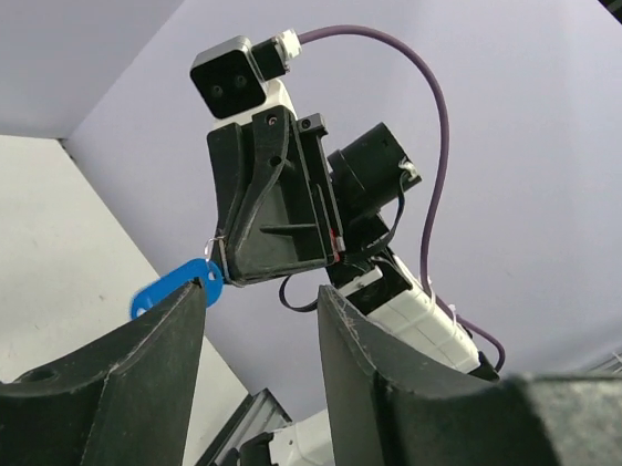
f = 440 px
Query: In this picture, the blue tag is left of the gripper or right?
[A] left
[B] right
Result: A
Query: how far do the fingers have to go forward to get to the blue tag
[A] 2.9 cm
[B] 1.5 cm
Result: A
